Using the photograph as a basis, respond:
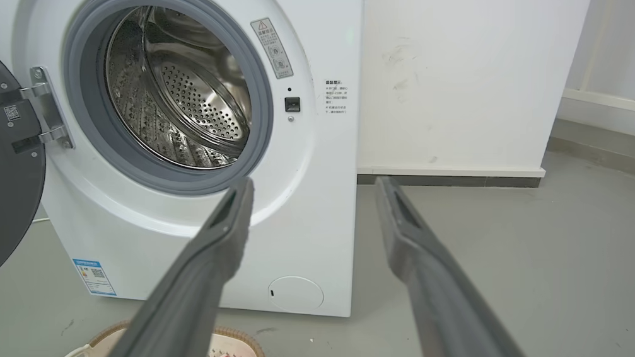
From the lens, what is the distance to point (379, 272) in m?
0.815

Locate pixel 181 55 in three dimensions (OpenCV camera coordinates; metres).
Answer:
(-0.363, -0.327, 0.805)

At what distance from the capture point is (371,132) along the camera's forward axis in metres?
1.085

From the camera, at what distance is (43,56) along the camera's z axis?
1.503 ft

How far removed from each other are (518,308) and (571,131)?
113.0 centimetres

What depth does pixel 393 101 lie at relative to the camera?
1026 millimetres

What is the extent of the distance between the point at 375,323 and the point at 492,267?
366 mm

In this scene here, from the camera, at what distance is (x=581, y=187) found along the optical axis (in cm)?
113.7

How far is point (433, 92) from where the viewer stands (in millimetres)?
1004

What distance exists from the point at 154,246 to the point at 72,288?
38.5 cm

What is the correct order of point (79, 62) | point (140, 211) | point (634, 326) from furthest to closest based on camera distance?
point (634, 326)
point (140, 211)
point (79, 62)

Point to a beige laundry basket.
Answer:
[99, 355]

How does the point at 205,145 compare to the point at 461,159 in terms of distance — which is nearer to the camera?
the point at 205,145

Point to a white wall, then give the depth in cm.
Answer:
(475, 59), 94.9 cm

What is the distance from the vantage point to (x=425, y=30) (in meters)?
0.918

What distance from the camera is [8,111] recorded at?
17.14 inches

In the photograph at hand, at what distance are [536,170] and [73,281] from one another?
4.879ft

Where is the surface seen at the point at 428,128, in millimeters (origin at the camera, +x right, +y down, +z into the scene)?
(375, -170, 1064)

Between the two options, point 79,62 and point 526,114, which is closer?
point 79,62

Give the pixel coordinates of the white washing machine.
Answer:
(311, 135)
